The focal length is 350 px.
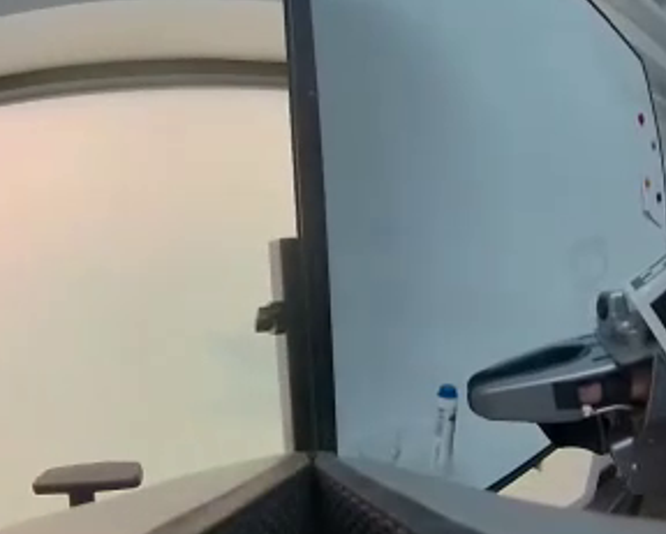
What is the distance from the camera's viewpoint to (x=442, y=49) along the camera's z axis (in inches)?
13.45

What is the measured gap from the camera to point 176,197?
3.243 feet

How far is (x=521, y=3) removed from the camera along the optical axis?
0.444 metres

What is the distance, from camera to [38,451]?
79.6 centimetres

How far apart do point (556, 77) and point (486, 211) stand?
327 mm

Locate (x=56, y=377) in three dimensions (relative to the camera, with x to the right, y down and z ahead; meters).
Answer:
(-0.827, 0.329, 0.837)

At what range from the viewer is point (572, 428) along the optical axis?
0.768 ft

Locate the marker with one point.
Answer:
[449,408]

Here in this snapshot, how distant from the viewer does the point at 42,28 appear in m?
0.622

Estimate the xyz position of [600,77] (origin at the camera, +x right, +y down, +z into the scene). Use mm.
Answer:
(556, -396, 593)

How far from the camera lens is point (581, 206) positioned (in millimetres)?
501

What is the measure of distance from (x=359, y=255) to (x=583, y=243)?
1.446 ft

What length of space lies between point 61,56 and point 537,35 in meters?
1.149

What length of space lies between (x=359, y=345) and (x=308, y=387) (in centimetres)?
5.7

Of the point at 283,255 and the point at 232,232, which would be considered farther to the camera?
the point at 232,232

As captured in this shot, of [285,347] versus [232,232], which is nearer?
[285,347]

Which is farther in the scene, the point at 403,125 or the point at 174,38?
the point at 174,38

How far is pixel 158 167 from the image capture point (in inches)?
38.16
